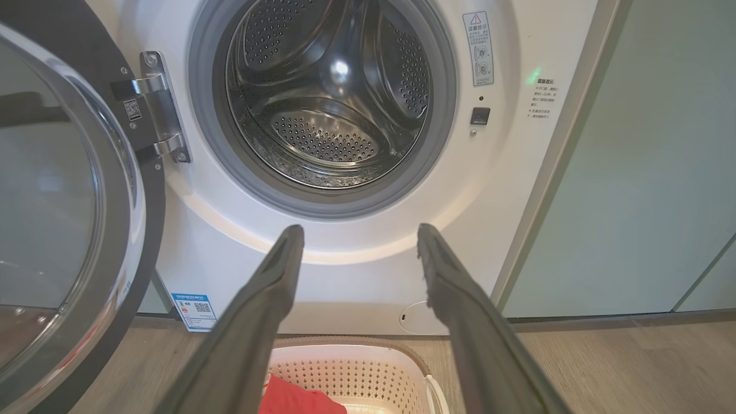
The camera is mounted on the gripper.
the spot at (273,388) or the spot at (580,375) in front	The spot at (273,388)
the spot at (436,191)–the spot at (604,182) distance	25.2 cm
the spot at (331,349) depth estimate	47.7 cm
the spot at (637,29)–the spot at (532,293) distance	44.4 cm
